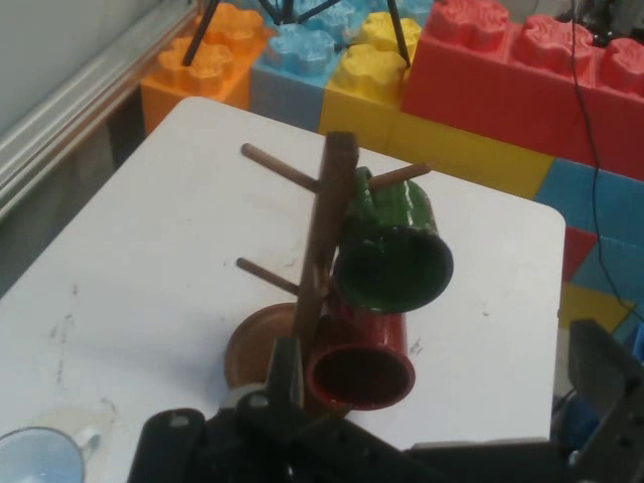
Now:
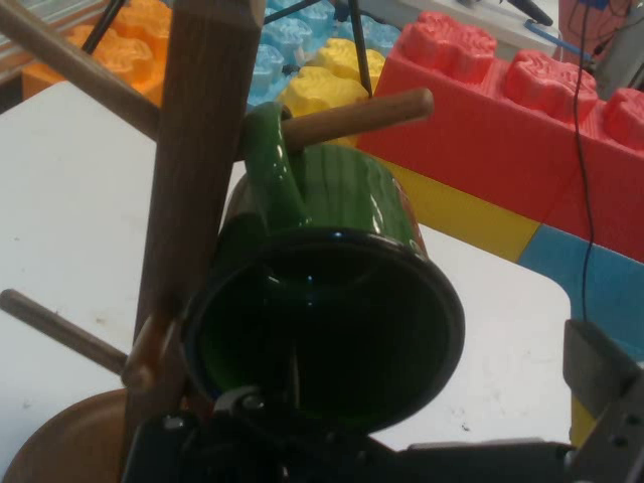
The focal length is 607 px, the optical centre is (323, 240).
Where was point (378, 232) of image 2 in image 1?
[411, 224]
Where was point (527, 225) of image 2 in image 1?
[544, 161]
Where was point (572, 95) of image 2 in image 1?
[570, 54]
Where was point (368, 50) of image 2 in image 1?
[403, 19]
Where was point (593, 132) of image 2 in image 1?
[591, 81]
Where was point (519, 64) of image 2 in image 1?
[527, 32]
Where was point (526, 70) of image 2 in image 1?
[532, 38]
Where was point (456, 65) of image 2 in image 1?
[475, 40]
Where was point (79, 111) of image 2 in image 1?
[202, 122]
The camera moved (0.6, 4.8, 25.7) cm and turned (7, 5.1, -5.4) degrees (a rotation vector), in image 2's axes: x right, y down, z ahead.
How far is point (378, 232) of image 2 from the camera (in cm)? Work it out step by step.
Match in image 1: (411, 224)
Lens distortion: small
With the camera's turn undone = (411, 224) rotated by (-7, -5.1, 5.4) degrees = (354, 304)
Parallax in y = 304 - 232 = 72 px
Pixels from centre = 304 - 240 = 64 px
Depth = (focal length * move down - pixels from centre * move ahead) / parallax = (607 * 4.8 - 64 * 25.7) / 72 = (2913.6 - 1644.8) / 72 = 1268.8 / 72 = 17.6 cm
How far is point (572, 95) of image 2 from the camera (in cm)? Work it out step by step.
Match in image 1: (570, 54)
Lens distortion: small
With the camera's turn undone = (570, 54) rotated by (-7, -5.1, 5.4) degrees = (515, 157)
Parallax in y = 157 - 95 = 62 px
Pixels from centre = 157 - 240 = -83 px
Depth = (focal length * move down - pixels from centre * move ahead) / parallax = (607 * 4.8 - (-83) * 25.7) / 62 = (2913.6 - (-2133.1)) / 62 = 5046.7 / 62 = 81.4 cm
